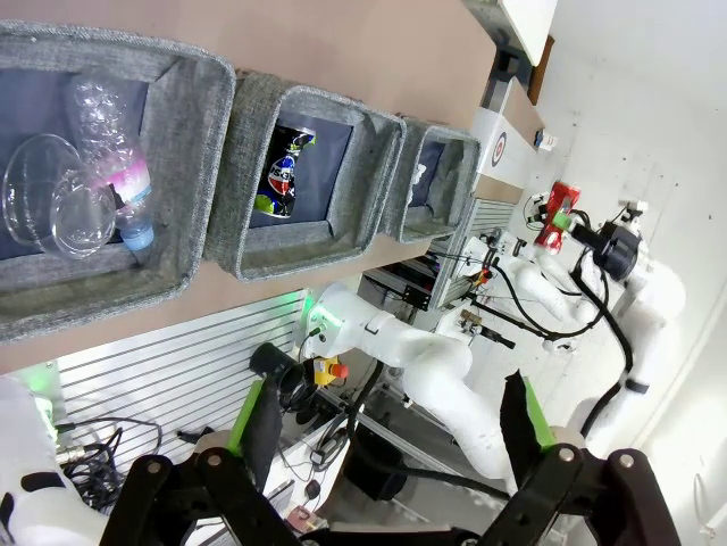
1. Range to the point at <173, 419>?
29.5 inches
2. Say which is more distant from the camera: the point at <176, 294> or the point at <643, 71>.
The point at <643, 71>
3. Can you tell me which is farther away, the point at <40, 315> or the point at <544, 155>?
The point at <544, 155>
